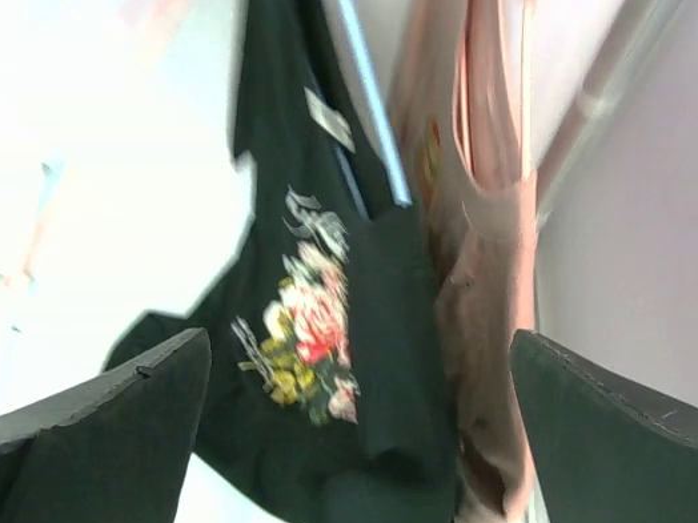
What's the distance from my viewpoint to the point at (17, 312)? Approx. 63.0 centimetres.
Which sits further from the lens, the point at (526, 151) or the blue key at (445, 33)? Not in this picture.
